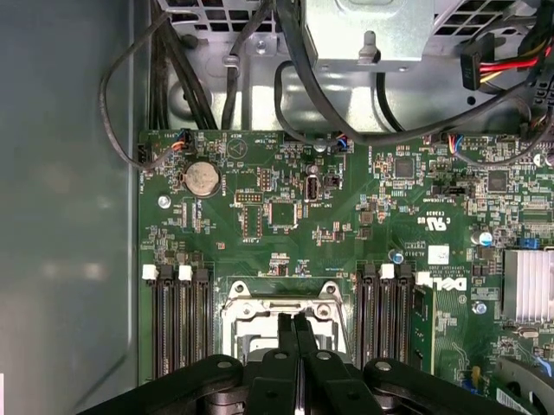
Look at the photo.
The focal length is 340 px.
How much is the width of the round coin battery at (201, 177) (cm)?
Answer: about 2.3 cm
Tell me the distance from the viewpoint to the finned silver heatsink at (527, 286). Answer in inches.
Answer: about 8.0 in
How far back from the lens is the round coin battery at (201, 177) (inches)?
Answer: about 8.1 in
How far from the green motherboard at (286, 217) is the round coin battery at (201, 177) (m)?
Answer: about 0.057 m
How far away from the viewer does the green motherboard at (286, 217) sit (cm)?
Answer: about 21.4 cm
